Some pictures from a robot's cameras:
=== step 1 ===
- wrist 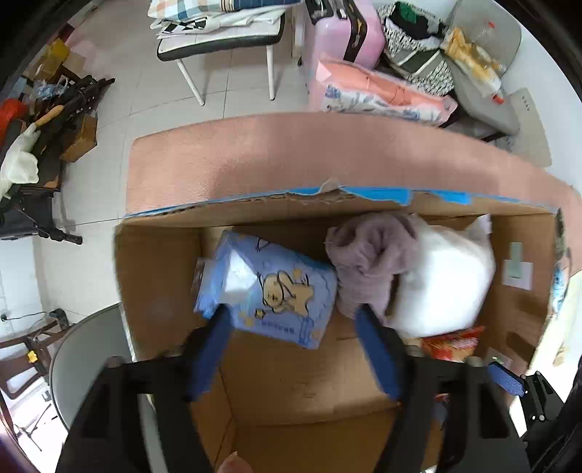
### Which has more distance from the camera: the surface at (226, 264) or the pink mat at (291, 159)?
pink mat at (291, 159)

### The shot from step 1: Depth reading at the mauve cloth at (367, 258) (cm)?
12.9

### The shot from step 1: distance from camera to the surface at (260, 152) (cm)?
19.3

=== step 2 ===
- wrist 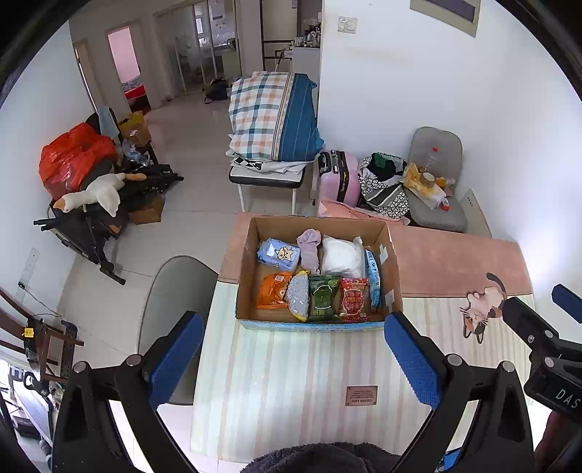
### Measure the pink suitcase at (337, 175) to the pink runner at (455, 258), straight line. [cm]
74.8

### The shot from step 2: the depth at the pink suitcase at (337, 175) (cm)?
113.5

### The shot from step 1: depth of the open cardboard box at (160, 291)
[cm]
12.2

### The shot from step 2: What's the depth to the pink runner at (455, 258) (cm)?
59.8

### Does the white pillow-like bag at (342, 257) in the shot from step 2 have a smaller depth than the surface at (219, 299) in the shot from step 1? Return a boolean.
false

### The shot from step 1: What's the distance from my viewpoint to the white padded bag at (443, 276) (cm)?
14.1

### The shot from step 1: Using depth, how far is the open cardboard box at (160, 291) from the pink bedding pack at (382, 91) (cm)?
78.9

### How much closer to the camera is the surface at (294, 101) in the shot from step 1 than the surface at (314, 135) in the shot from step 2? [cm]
25.8

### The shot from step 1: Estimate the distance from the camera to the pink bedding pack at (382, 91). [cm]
55.6

